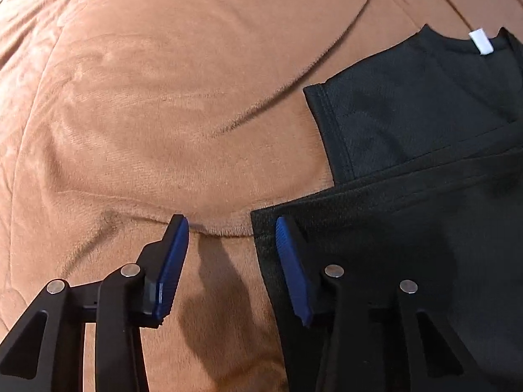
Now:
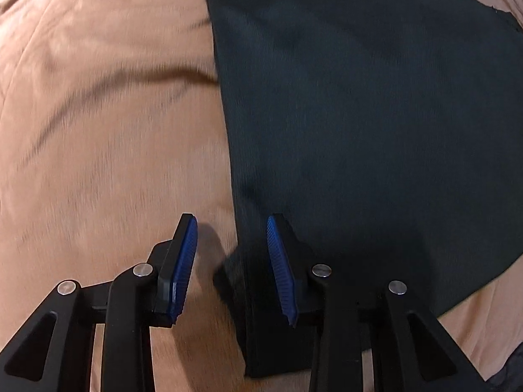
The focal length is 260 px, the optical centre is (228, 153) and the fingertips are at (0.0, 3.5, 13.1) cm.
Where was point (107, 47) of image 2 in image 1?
[119, 152]
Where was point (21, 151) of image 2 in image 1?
[43, 271]
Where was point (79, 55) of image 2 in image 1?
[86, 158]
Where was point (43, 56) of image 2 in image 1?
[46, 149]
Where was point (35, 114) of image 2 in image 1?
[52, 232]
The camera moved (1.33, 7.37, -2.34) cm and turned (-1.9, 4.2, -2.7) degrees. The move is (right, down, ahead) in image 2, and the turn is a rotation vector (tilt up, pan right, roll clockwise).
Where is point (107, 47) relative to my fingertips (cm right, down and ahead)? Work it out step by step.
Match in image 1: (119, 152)
Lens distortion: too large to triangulate
Depth ≈ 17.5 cm
Right of the camera ≈ -9.5 cm
Down from the camera ≈ -8.3 cm
Offset = (right, down, depth) - fingertips = (-9.5, -8.3, 17.5) - (0.0, 3.5, 13.1) = (-9.5, -11.8, 4.4) cm
Would closing now pinch that exact spot? no
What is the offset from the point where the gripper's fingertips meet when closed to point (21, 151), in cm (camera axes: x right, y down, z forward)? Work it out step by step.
Match in image 1: (43, 271)
Lens distortion: too large to triangulate
Depth ≈ 15.1 cm
Right of the camera ≈ -15.8 cm
Down from the camera ≈ -0.2 cm
Offset = (right, down, depth) - fingertips = (-15.8, -0.2, 15.1) - (0.0, 3.5, 13.1) = (-15.8, -3.7, 2.0) cm
Would closing now pinch that exact spot? no
